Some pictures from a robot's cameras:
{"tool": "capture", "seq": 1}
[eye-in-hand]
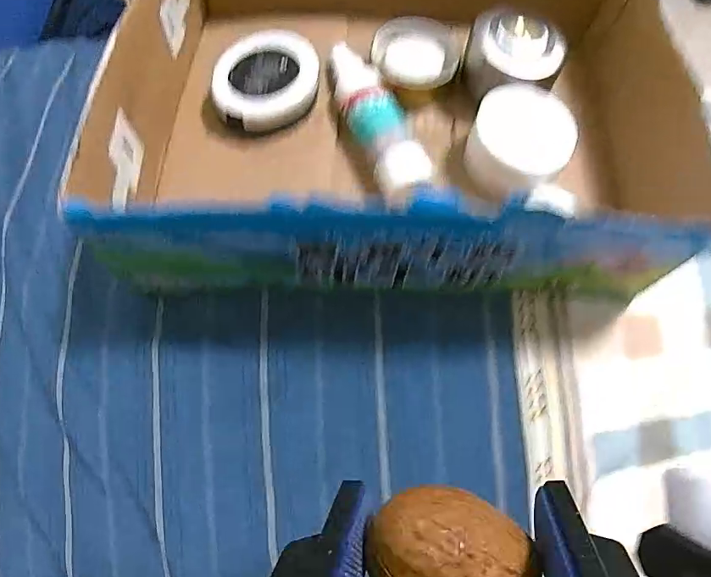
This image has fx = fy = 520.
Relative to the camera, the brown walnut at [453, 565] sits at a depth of 8.9 centimetres.
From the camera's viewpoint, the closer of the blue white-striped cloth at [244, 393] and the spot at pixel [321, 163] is the blue white-striped cloth at [244, 393].
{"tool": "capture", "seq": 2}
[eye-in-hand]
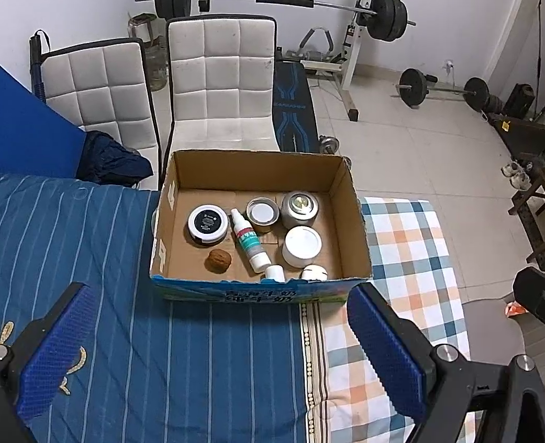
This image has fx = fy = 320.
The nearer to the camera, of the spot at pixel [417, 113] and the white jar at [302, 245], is the white jar at [302, 245].
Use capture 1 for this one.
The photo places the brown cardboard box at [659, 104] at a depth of 30.1 centimetres.
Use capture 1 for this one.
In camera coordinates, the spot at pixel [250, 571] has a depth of 27.5 centimetres.
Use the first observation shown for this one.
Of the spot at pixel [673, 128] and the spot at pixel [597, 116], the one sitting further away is the spot at pixel [597, 116].
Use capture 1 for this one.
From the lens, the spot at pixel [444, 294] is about 33.6 centimetres away.
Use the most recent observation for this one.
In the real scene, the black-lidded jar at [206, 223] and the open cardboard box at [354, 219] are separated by 25.9 centimetres, point to point.
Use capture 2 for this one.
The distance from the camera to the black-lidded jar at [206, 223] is 56.1 centimetres.
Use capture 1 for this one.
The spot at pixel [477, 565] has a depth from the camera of 8.9 centimetres.
